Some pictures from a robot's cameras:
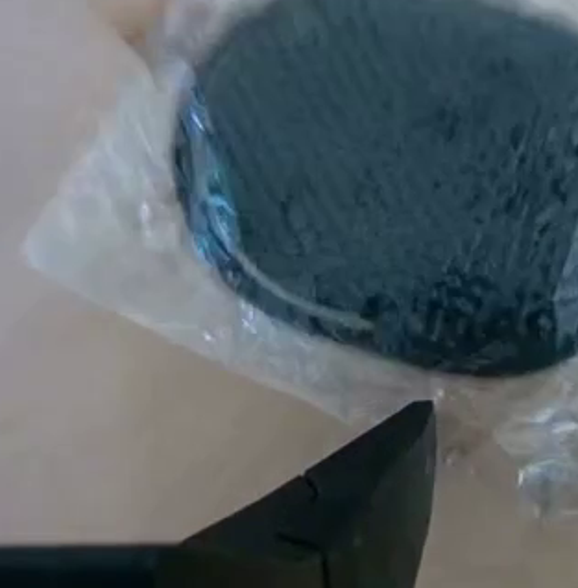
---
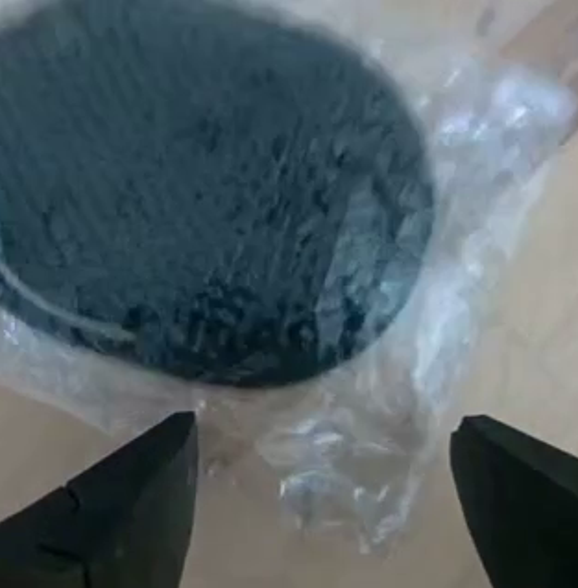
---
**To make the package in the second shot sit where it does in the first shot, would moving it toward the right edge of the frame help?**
yes

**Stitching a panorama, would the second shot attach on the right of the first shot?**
yes

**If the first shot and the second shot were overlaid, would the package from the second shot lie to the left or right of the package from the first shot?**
left

